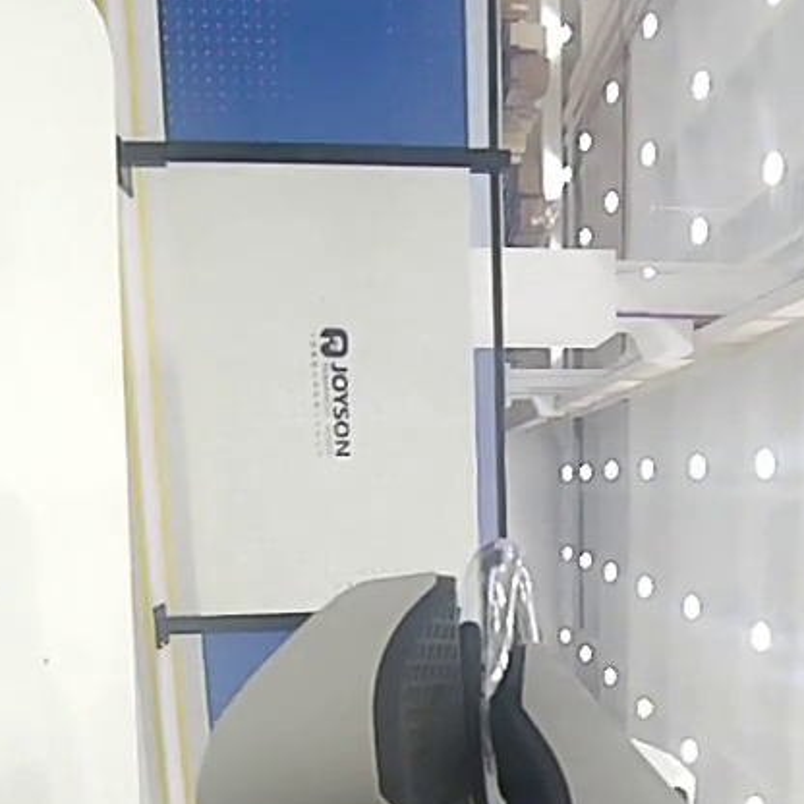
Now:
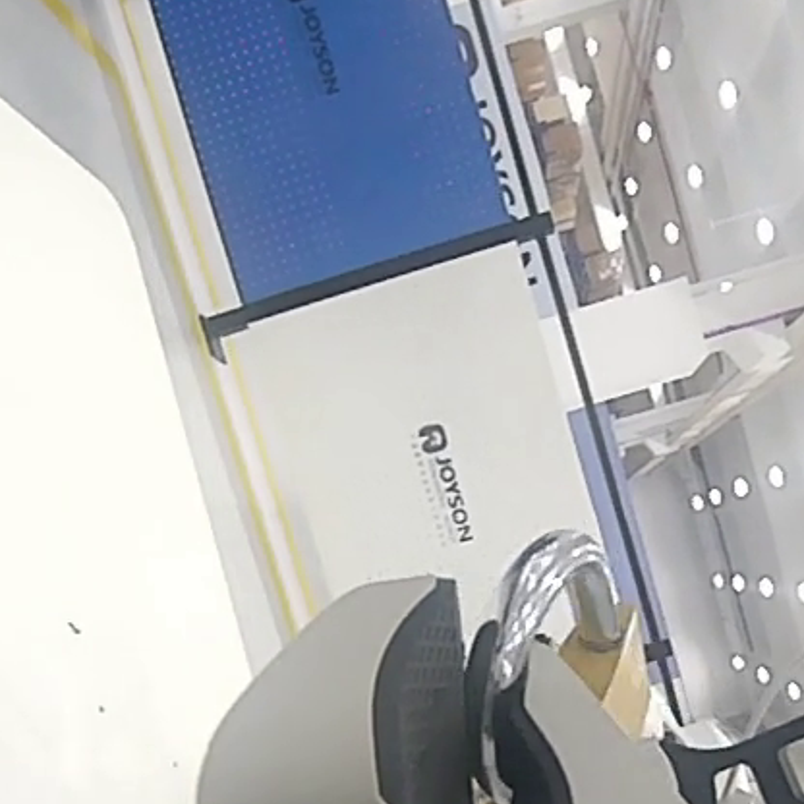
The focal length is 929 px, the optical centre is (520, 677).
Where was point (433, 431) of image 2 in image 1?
[336, 336]
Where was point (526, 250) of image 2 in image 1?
[477, 180]
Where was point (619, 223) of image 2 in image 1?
[564, 174]
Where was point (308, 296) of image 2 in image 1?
[239, 154]
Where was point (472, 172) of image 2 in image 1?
[441, 81]
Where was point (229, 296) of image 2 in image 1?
[153, 126]
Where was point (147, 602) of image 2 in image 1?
[53, 479]
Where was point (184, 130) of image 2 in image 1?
out of view
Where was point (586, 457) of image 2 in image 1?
[482, 401]
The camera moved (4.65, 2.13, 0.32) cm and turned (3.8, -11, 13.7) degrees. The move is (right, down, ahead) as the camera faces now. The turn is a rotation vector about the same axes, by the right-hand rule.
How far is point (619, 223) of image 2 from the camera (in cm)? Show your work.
Match in image 1: (564, 174)
Lens distortion: small
Corrected for the turn = (564, 174) rotated by (-3.8, 11, -13.7) degrees = (628, 227)
Parallax in x = 628 − 619 = 9 px, too small to triangulate
Depth by eye ≈ 699.3 cm
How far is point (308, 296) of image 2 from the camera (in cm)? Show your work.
Match in image 1: (239, 154)
Lens distortion: too large to triangulate
Depth by eye ≈ 312.5 cm
